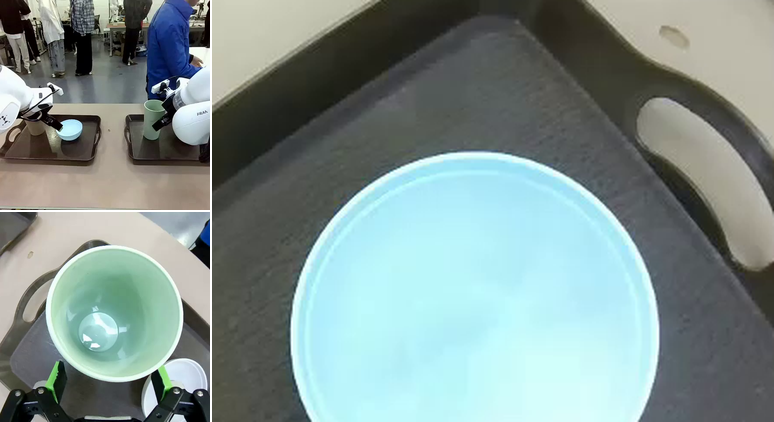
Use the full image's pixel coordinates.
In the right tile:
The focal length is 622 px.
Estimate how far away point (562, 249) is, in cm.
19.0
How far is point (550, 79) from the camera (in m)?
0.26
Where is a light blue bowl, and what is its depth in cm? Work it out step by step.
Pixel: (476, 333)
Opposite edges: (291, 336), (658, 336)
Span in the image = 658 − 291 = 367 px
True span ≈ 11.3 cm
Depth = focal length × true span ÷ span in the image = 622 × 11.3 ÷ 367 = 19.2 cm
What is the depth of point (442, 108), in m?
0.26
